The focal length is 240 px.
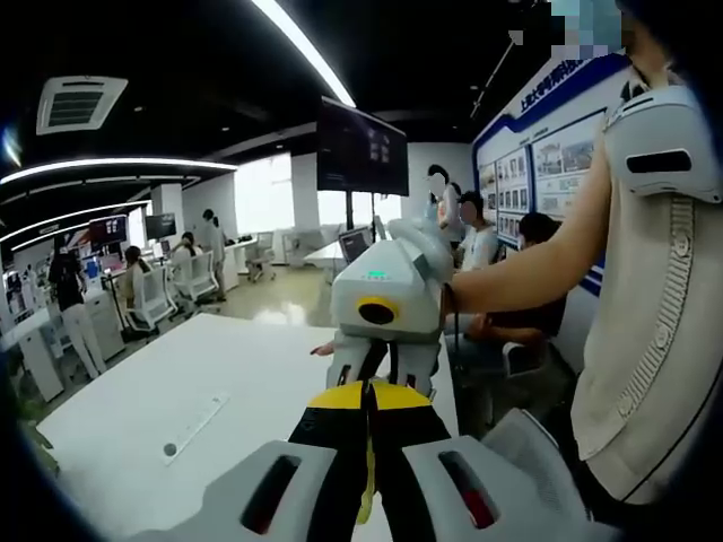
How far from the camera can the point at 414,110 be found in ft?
10.268

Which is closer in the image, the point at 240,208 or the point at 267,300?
the point at 267,300

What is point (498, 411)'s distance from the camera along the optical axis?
1.174 m

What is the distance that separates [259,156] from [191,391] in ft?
19.107

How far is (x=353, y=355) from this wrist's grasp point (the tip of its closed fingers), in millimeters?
57

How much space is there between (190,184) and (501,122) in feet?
24.767

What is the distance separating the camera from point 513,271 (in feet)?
0.817

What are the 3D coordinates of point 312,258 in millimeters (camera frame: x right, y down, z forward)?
(-548, -130, 2403)

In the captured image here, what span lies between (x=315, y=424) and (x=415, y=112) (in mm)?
4087

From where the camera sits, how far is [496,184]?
2.994 meters

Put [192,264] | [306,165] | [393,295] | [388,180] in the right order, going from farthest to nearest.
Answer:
[306,165] → [192,264] → [388,180] → [393,295]

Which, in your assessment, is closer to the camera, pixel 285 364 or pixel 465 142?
pixel 285 364

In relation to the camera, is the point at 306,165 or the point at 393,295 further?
the point at 306,165

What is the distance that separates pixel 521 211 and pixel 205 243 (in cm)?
434.1

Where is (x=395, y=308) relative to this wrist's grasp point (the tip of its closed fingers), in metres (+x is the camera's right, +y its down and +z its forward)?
(0.021, -0.027, 0.021)

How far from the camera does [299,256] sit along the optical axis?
5.263m

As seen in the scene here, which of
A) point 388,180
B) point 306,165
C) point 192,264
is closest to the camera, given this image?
point 388,180

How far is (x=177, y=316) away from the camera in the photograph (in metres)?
2.624

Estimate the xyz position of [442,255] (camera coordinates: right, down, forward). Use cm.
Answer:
(5.1, -1.0, 15.4)

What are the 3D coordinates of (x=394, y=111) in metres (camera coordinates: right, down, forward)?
(0.458, -2.544, 3.190)

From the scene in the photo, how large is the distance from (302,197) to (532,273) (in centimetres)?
543.4

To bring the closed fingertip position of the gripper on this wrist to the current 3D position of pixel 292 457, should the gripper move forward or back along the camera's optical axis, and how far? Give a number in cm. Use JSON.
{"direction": "back", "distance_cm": 7.5}

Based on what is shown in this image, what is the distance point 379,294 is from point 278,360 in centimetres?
68.2

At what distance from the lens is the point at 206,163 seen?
3812 mm

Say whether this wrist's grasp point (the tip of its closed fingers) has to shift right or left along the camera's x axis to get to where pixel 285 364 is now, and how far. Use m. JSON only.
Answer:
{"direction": "left", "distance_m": 0.249}

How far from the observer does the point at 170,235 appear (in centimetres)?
270.3

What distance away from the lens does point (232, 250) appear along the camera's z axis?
4.069 m
